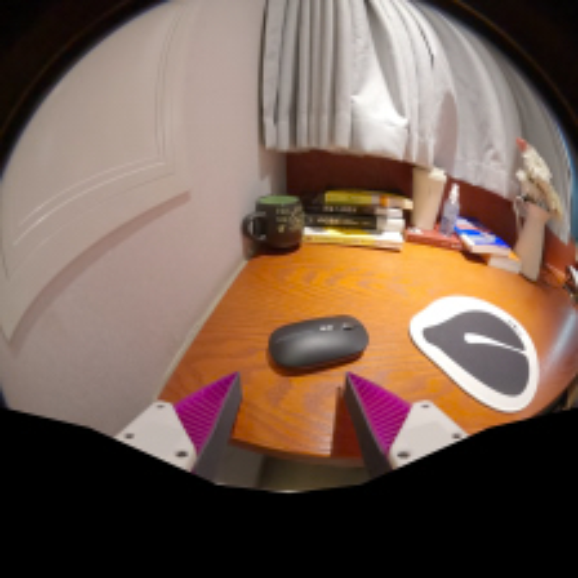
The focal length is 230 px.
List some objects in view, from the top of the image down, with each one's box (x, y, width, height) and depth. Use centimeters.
- white paper cup: [410, 168, 36, 62], 40.7 cm
- clear spray bottle: [439, 183, 20, 52], 41.6 cm
- book: [315, 188, 98, 21], 46.3 cm
- black mug: [243, 196, 61, 52], 37.9 cm
- book: [302, 196, 103, 21], 47.7 cm
- book: [304, 212, 101, 20], 46.8 cm
- book: [405, 224, 59, 26], 44.8 cm
- book: [302, 227, 103, 23], 44.3 cm
- black computer mouse: [268, 315, 101, 54], 21.5 cm

